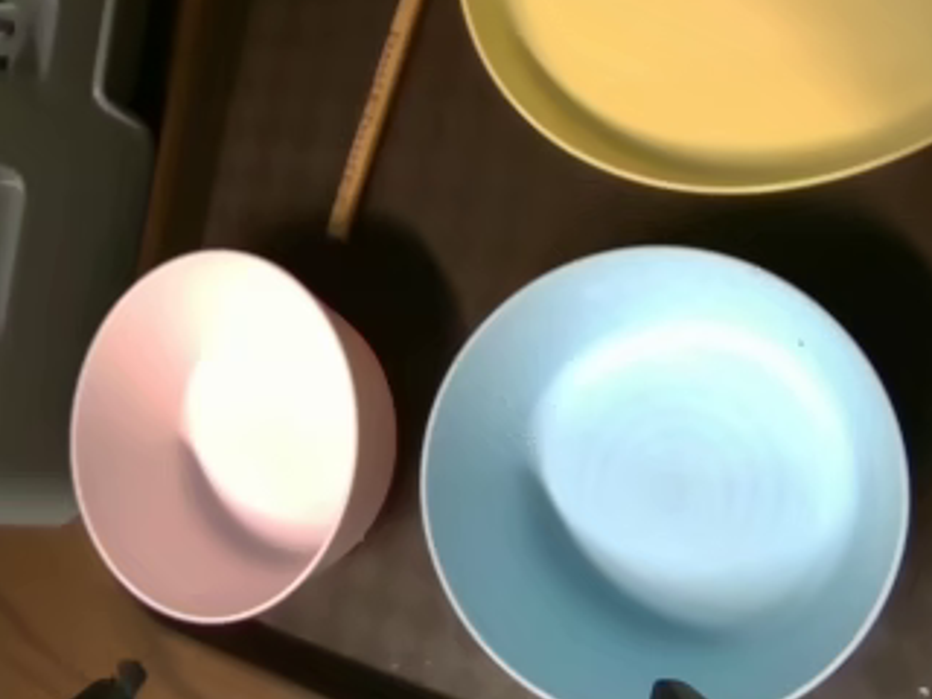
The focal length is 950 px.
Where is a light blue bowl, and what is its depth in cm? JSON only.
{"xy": [668, 487], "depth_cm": 27.2}
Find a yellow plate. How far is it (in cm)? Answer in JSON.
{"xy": [741, 42], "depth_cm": 26.9}
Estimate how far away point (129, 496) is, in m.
0.337
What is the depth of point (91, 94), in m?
0.358
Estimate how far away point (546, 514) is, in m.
0.287
